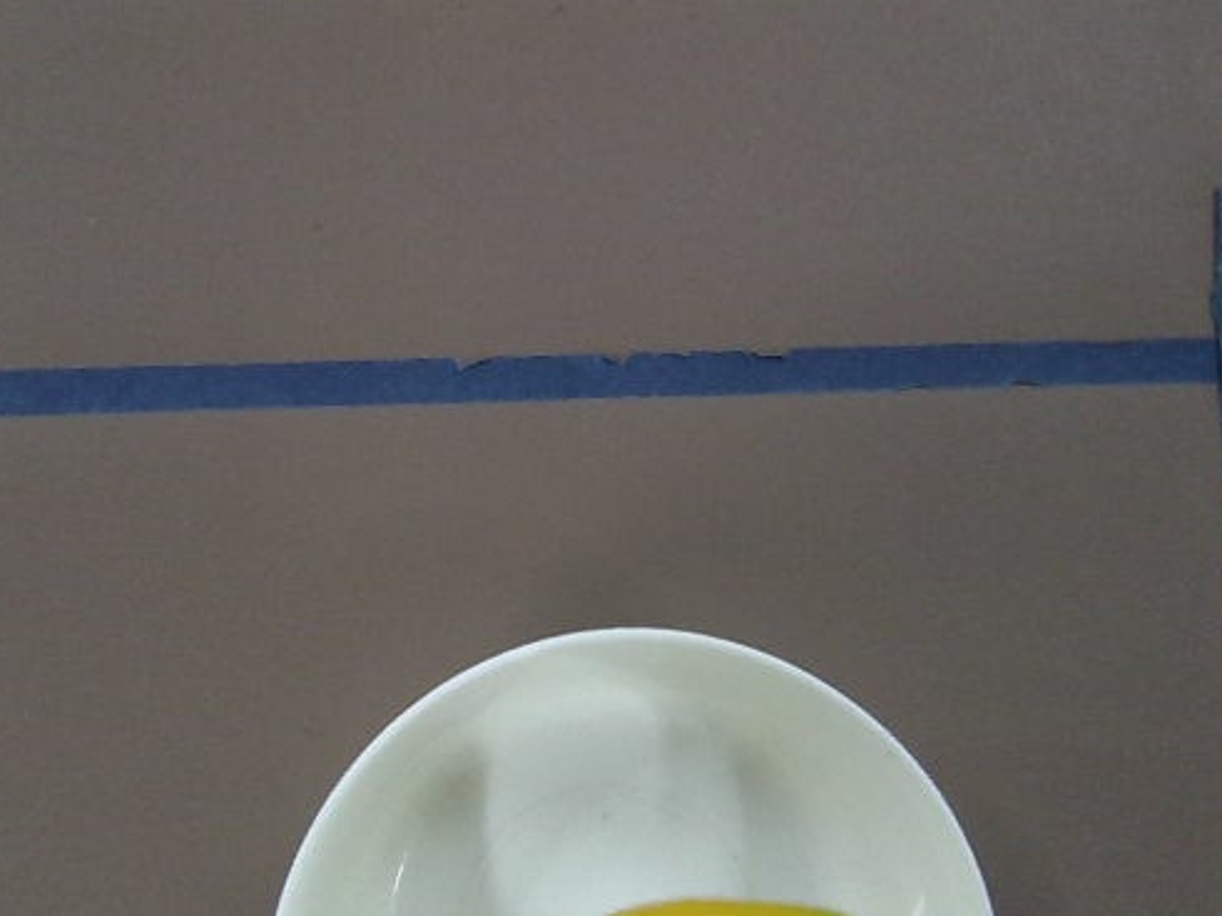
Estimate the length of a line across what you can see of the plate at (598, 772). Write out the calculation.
True size: about 12.0 cm
Edges: (285, 887), (976, 866)
Size in pixels = sqrt((976 - 285)^2 + (887 - 866)^2) = 691 px
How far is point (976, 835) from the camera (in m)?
0.236
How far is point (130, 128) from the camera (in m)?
0.245
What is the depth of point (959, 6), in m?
0.254
